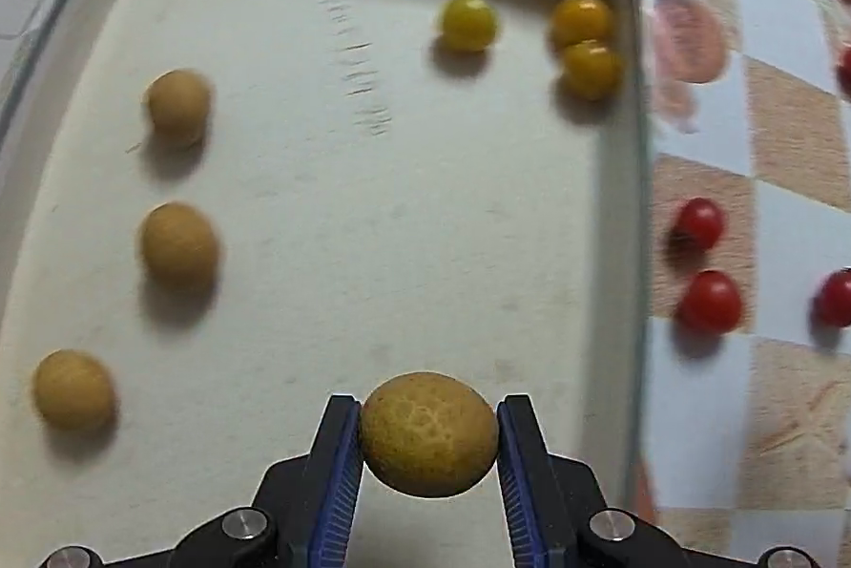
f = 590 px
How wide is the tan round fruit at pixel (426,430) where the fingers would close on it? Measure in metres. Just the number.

0.026

